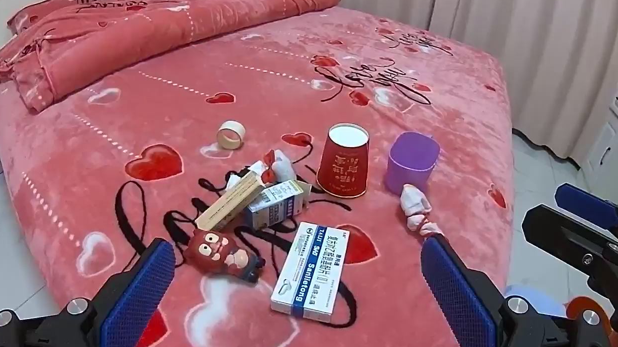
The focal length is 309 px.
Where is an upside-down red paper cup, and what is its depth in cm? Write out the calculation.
Position in the image: (344, 162)
Edges: (340, 197), (346, 123)
Size in pixels = sqrt((346 - 340)**2 + (197 - 123)**2) = 74 px
True size ~ 9.6 cm
Distance = focal length * true size / size in pixels = 309 * 9.6 / 74 = 40.1 cm
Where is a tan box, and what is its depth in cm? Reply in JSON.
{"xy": [230, 204], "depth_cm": 32.7}
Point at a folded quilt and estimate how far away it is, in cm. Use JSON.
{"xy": [159, 37], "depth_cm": 78.9}
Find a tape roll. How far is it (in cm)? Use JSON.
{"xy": [231, 135], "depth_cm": 46.7}
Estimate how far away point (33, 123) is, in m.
0.509
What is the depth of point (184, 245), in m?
0.319
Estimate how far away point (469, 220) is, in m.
0.381
